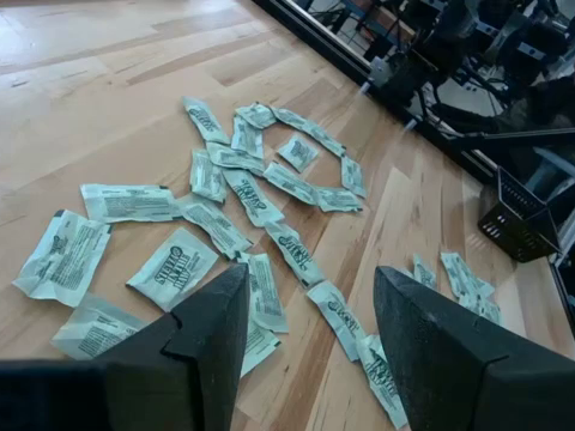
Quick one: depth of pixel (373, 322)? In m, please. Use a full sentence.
The z-distance from the camera to pixel (373, 322) is 0.317 m.
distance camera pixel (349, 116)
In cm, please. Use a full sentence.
Pixel (349, 116) sits 58.9 cm from the camera.
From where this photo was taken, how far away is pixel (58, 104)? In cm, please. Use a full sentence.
Pixel (58, 104) lies at roughly 28.8 cm from the camera.
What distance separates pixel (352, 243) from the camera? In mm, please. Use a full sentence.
The camera is separated from pixel (352, 243) by 375 mm.
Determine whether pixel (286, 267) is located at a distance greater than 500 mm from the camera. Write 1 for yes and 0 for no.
0
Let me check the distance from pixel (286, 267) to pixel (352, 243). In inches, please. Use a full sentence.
The direct distance between pixel (286, 267) and pixel (352, 243) works out to 3.7 in.
